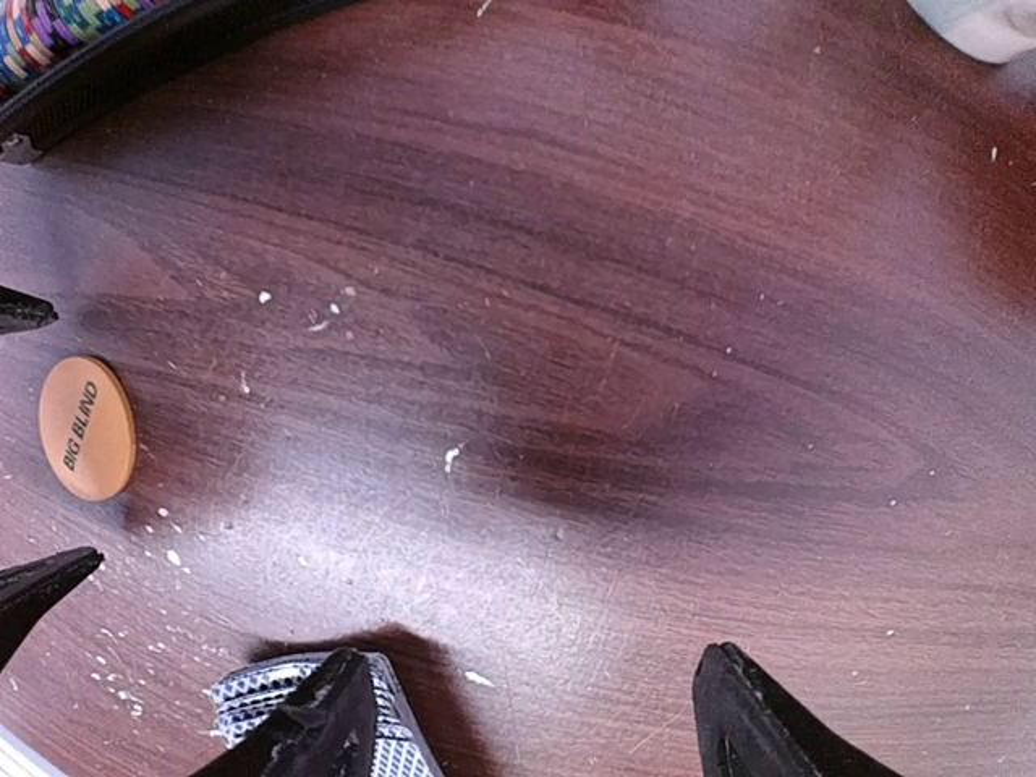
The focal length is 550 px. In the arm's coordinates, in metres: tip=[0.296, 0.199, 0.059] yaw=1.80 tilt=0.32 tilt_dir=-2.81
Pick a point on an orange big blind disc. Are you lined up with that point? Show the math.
Orange big blind disc: pixel (88, 429)
Going straight down, the gripper lands at: (539, 571)
Offset right in the picture ≈ -0.147 m
Offset up in the picture ≈ 0.037 m
Picture right, in the arm's axes = (cos(yaw), sin(yaw)) = (cos(1.80), sin(1.80)) = (-0.227, 0.974)
Picture up, in the arm's axes = (-sin(yaw), cos(yaw)) = (-0.974, -0.227)
Move = offset right * picture right + offset up * picture up = -0.147 * (-0.227, 0.974) + 0.037 * (-0.974, -0.227) = (-0.003, -0.152) m
New position = tip + move = (0.296, 0.199) + (-0.003, -0.152) = (0.293, 0.047) m
Length of the move = sqrt((-0.003)^2 + (-0.152)^2) = 0.152 m
Lined up (within 0.02 m)? 0.152 >= 0.02, so no
